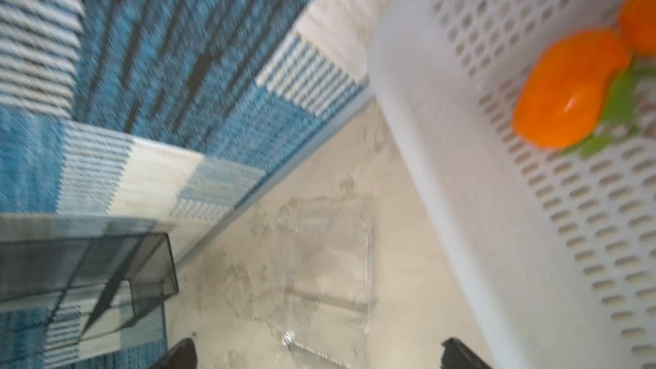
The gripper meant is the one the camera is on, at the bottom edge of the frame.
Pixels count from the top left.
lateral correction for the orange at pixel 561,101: right
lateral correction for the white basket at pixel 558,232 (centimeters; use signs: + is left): -17.1
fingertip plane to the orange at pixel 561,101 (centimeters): 9.4
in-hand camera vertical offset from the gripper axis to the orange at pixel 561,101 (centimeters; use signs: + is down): -7.7
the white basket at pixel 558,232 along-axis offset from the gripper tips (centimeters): 9.5
